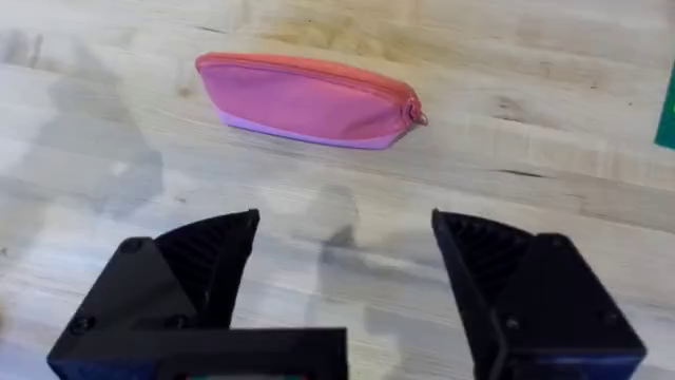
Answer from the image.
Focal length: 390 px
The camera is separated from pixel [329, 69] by 36.7 cm.
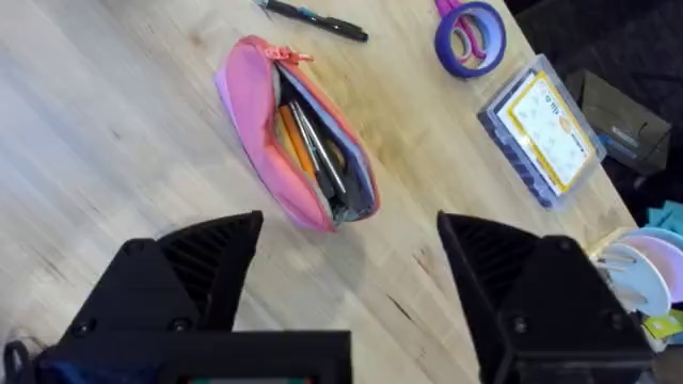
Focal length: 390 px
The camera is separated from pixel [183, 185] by 41.7 cm.
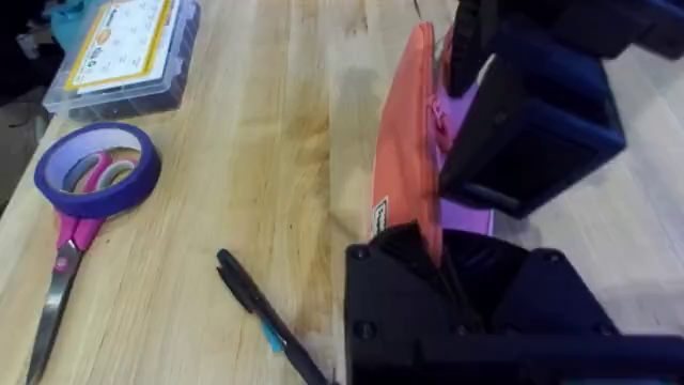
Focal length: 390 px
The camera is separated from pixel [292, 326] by 26.9 cm.
